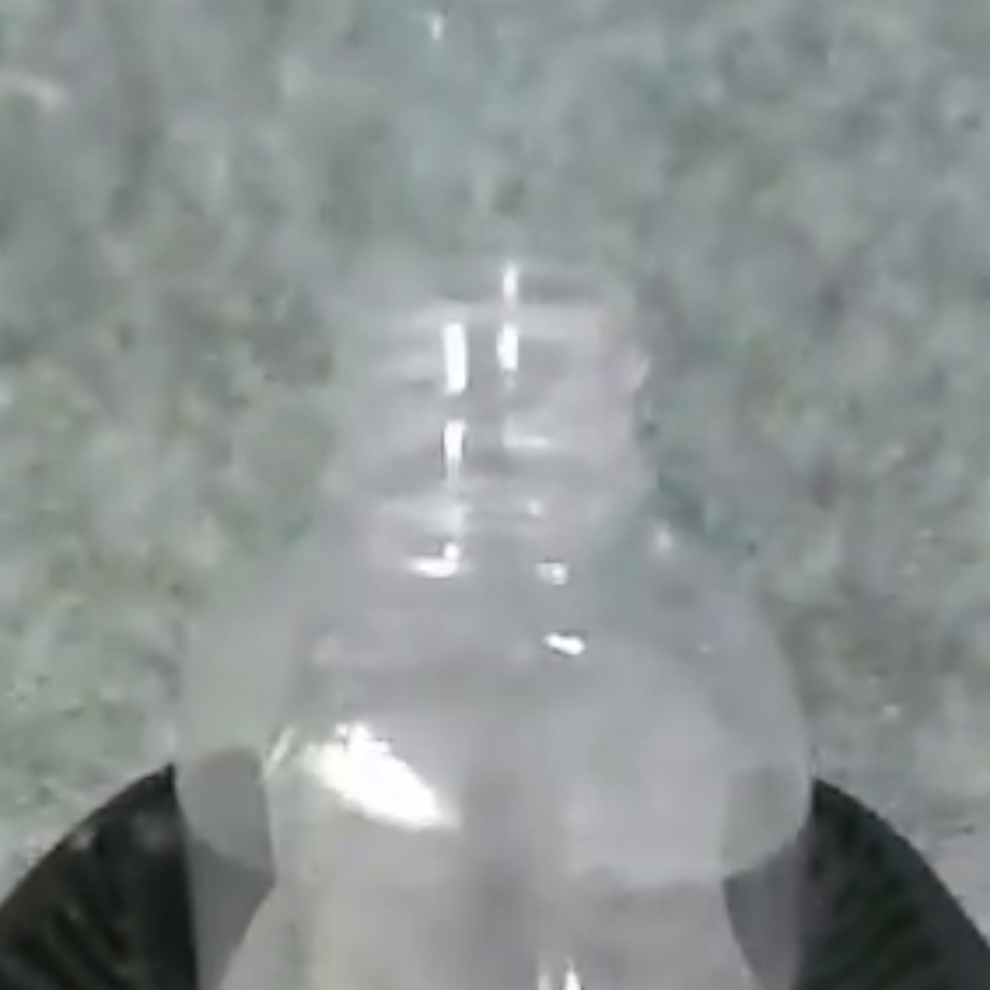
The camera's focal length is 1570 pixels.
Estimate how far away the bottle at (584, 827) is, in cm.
12.1
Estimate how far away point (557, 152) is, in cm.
12.3
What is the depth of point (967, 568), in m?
0.139
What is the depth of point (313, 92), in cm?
11.9
